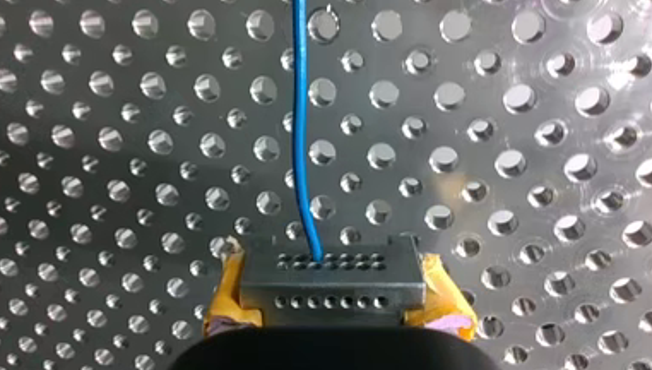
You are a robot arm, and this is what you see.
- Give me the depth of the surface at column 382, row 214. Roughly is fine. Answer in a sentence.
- Measured from the camera, the surface at column 382, row 214 is 18 centimeters away.
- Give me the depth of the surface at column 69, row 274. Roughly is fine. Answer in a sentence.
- Measured from the camera, the surface at column 69, row 274 is 22 centimeters away.
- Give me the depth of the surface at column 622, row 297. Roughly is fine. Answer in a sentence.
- Measured from the camera, the surface at column 622, row 297 is 17 centimeters away.
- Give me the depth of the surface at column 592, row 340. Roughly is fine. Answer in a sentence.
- Measured from the camera, the surface at column 592, row 340 is 17 centimeters away.
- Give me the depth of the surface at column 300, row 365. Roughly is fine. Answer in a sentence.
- Measured from the camera, the surface at column 300, row 365 is 7 centimeters away.
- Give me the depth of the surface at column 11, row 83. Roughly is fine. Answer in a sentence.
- Measured from the camera, the surface at column 11, row 83 is 19 centimeters away.
